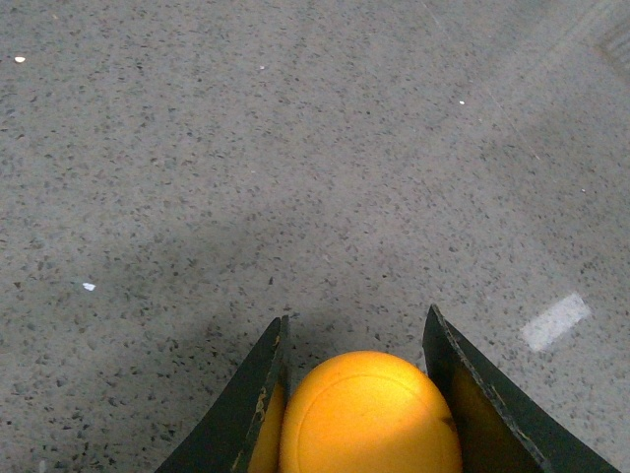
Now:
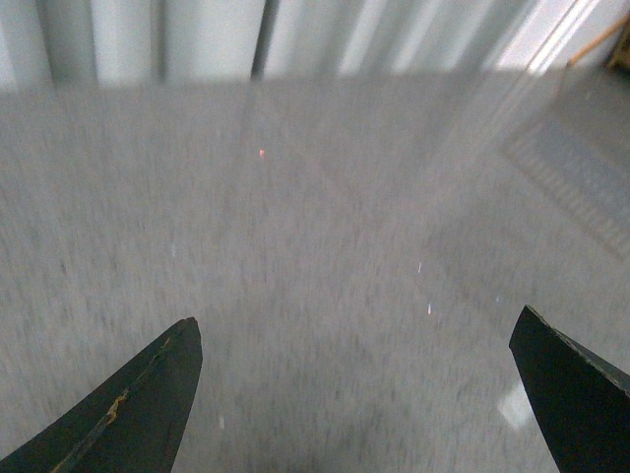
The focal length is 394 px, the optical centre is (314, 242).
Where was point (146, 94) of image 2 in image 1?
out of view
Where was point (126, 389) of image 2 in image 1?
on the gripper
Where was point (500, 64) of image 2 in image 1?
out of view
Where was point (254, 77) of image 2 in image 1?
out of view
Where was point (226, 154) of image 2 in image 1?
out of view
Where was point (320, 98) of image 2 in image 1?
out of view
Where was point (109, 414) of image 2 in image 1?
on the gripper
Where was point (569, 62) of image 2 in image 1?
out of view
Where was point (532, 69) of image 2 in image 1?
out of view
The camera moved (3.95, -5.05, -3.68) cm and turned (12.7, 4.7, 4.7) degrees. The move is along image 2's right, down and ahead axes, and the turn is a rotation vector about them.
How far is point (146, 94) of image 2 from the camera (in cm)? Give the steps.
Same point in image 1: out of view, so can't triangulate
Depth: about 39.0 cm
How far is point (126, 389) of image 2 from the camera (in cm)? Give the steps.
Same point in image 1: it moves with the camera, so can't triangulate
Depth: about 7.2 cm
